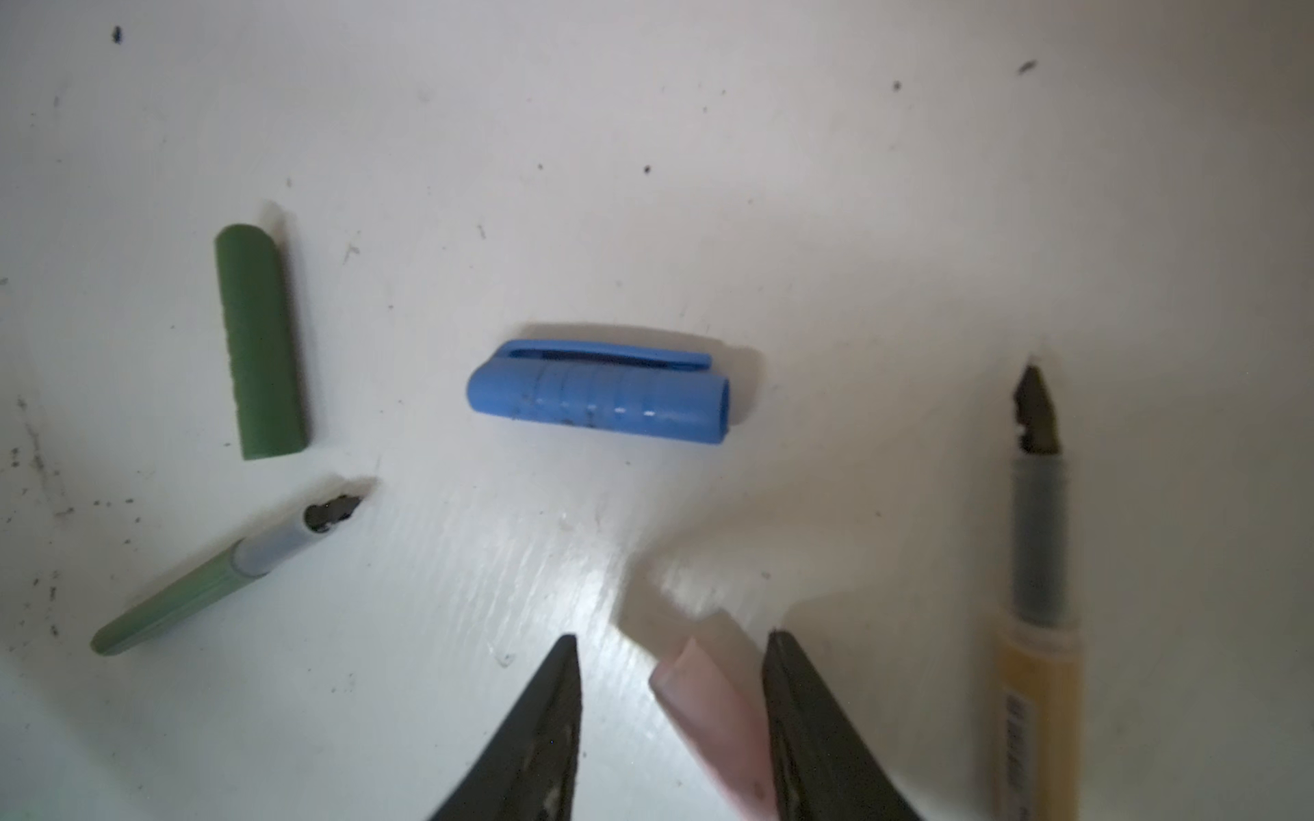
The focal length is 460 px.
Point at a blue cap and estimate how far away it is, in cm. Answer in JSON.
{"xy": [627, 388], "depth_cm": 9.1}
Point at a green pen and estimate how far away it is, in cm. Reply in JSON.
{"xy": [257, 554], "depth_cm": 12.3}
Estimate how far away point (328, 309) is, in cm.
12.3
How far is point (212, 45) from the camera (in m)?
0.130
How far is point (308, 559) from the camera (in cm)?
13.0
